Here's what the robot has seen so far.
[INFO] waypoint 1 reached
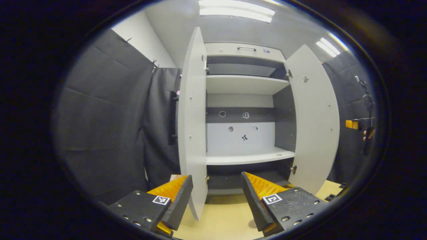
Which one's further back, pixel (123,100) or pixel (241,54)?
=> pixel (123,100)
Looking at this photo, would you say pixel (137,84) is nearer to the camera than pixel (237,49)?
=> No.
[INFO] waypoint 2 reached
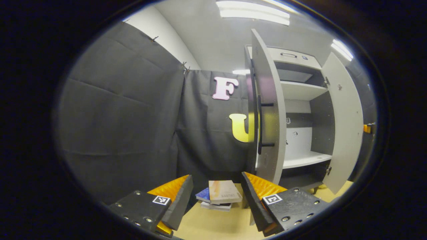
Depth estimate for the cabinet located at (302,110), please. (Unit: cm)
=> 60.7
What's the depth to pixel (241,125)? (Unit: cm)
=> 97.2
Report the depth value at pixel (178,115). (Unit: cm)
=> 100.8
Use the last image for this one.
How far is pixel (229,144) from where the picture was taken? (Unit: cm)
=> 93.0
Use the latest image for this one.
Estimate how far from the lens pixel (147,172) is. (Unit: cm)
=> 59.2
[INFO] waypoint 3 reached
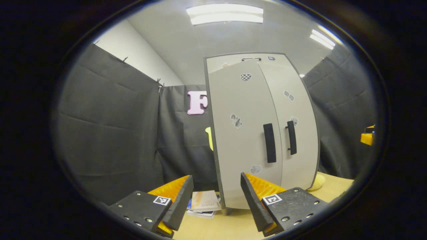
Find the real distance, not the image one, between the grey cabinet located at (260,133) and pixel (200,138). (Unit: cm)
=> 73.0
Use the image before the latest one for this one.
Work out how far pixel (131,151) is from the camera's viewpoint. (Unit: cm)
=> 51.5
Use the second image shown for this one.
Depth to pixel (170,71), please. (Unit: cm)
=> 91.7
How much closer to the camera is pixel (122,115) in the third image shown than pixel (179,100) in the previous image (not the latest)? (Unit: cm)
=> 40.8
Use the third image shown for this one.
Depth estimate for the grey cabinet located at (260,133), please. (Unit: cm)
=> 36.0
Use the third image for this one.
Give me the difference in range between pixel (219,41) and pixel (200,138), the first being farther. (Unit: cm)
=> 67.7
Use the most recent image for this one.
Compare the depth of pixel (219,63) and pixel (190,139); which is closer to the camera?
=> pixel (219,63)
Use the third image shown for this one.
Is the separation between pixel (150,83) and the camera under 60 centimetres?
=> No.
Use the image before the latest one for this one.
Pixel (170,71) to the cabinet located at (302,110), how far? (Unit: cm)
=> 127.0
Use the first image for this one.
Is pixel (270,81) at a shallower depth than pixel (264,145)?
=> Yes.
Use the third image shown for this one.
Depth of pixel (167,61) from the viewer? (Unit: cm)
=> 212.2
